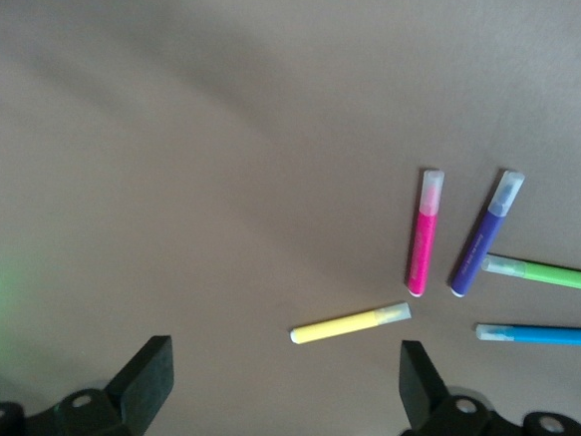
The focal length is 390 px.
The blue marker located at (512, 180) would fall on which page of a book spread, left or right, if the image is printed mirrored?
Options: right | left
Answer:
left
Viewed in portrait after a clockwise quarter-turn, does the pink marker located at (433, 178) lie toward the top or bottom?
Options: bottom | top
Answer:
bottom
